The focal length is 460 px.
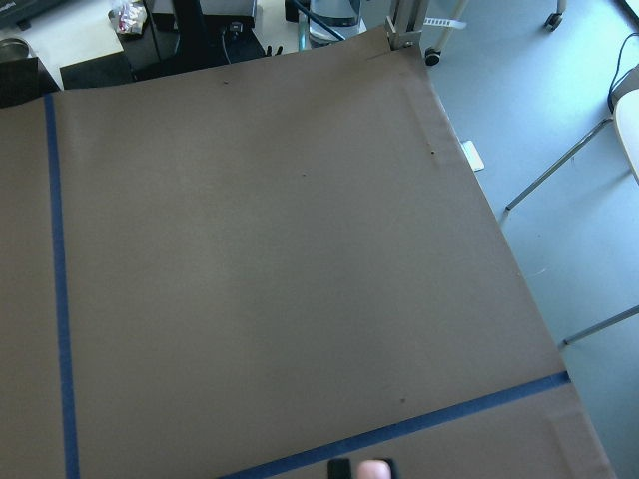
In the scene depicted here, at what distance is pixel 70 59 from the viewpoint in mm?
639

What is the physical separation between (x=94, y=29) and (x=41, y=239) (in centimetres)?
39.3

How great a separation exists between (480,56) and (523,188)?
0.554m

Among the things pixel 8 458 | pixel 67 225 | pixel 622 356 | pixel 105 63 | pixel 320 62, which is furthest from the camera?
pixel 622 356

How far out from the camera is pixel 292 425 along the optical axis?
0.365 meters

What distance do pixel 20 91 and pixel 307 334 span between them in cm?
43.8

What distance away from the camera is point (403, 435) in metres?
0.364

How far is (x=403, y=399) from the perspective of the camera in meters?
0.376

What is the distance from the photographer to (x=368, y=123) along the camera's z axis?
48.3 cm

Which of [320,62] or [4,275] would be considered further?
[320,62]

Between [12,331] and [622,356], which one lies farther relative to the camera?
[622,356]

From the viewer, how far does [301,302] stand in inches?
15.93

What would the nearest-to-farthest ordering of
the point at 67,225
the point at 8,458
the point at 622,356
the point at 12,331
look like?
the point at 8,458, the point at 12,331, the point at 67,225, the point at 622,356

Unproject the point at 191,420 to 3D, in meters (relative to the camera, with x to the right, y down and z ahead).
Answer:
(-0.102, 0.144, 0.364)

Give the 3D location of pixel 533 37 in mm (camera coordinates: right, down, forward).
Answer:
(805, -760, 1743)

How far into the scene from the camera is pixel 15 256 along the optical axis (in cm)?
41.3

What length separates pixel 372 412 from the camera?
370mm

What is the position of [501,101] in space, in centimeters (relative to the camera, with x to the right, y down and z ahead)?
(63.4, -47.9, 161.6)

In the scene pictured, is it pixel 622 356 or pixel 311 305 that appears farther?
pixel 622 356

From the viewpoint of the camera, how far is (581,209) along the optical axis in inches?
57.35

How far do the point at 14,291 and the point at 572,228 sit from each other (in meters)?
1.469

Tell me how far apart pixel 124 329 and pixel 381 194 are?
263mm

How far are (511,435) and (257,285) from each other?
24.2 cm
